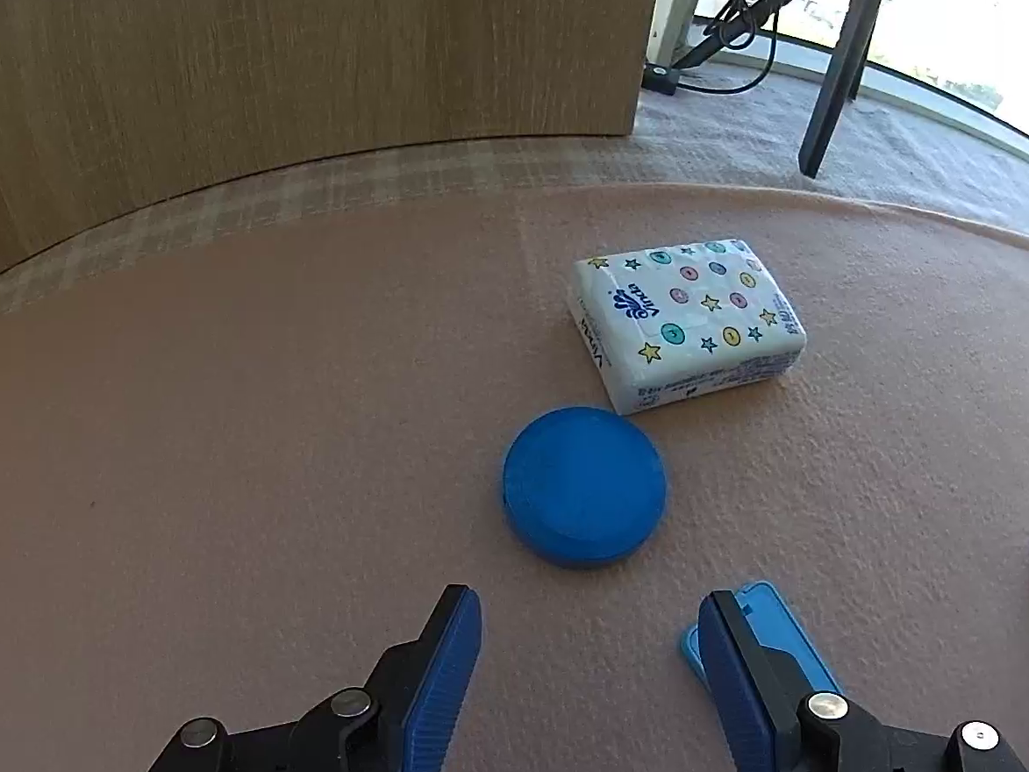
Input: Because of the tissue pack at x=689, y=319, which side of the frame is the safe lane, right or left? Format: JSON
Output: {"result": "left"}
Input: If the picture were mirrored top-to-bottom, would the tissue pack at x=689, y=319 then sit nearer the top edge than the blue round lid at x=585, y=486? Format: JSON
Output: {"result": "no"}
